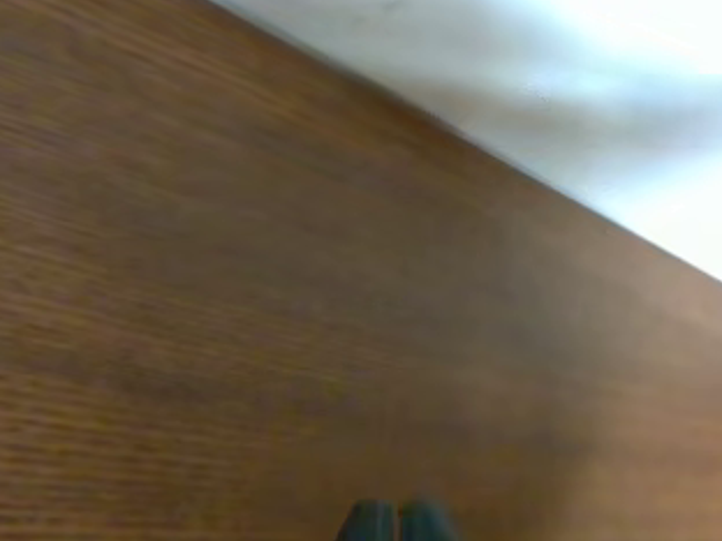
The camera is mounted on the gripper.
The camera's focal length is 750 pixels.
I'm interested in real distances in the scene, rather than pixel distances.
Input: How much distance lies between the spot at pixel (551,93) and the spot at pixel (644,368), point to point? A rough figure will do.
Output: 16cm
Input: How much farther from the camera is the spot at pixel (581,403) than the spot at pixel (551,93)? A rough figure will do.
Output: 5cm
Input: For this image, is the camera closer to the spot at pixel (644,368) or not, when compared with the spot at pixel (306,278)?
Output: no
